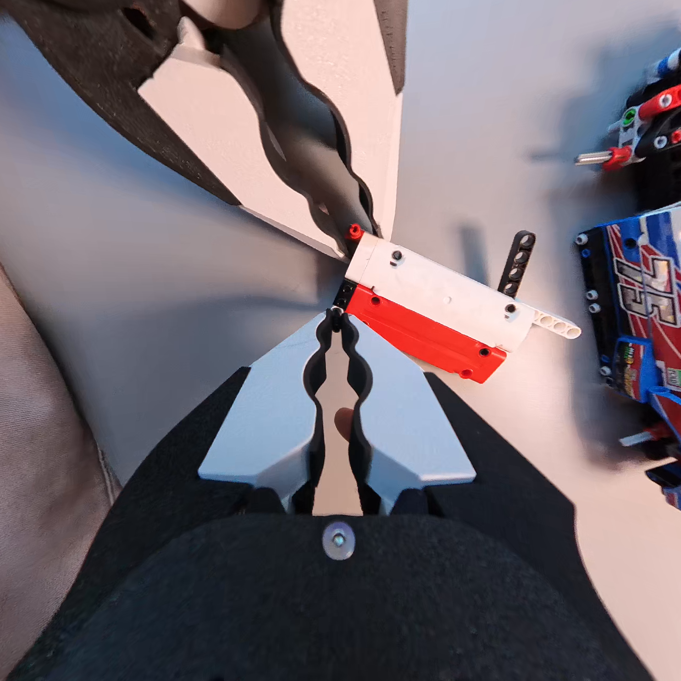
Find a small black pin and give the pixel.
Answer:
(336, 324)

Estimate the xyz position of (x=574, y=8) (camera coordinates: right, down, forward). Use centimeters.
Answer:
(11.3, -16.1, 13.8)

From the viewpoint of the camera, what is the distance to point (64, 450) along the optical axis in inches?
6.21

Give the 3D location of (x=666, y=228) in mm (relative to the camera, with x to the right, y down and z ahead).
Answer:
(143, -49, 126)

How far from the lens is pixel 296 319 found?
0.166 metres

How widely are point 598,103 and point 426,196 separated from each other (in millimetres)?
97

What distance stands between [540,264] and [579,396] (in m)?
0.087

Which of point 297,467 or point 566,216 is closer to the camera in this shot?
point 297,467

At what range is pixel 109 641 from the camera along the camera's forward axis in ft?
0.128

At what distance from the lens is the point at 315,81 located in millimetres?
85

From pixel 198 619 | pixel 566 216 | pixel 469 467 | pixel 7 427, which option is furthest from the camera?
pixel 566 216

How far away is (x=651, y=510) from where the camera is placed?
19.5 cm

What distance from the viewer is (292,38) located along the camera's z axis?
0.077m

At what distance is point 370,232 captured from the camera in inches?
6.17

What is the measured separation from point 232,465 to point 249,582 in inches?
0.99

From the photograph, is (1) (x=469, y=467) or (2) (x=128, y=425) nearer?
(1) (x=469, y=467)

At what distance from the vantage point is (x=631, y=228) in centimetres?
13.9

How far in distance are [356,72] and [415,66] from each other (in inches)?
3.39

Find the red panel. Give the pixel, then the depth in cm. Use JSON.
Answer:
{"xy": [424, 331], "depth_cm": 15.0}
